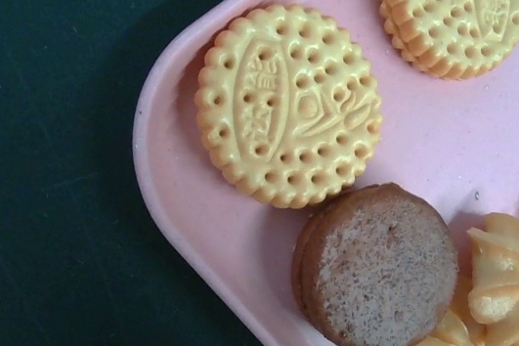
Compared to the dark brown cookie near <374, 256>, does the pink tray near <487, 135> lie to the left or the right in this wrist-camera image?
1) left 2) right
2

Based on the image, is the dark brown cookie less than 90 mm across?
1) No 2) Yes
2

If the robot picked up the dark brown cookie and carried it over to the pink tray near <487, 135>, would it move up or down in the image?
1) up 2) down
1

